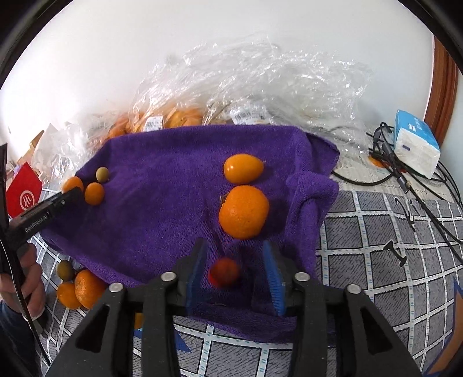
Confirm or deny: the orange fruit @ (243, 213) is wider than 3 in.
no
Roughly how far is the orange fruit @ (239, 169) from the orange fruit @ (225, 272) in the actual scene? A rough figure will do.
4 in
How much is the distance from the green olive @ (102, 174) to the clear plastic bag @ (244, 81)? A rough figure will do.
11 in
